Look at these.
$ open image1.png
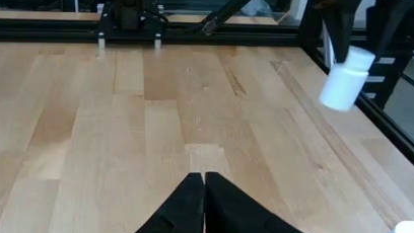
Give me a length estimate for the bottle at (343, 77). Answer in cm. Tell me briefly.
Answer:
Looks like 7.5 cm.
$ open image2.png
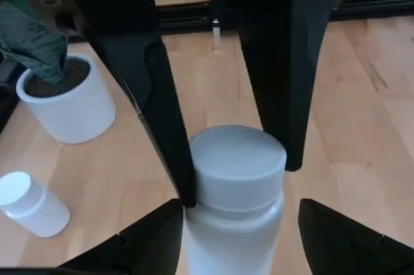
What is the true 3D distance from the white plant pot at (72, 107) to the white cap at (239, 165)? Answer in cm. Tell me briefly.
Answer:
About 29.7 cm.
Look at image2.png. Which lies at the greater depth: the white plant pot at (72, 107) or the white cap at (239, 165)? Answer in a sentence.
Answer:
My answer is the white plant pot.
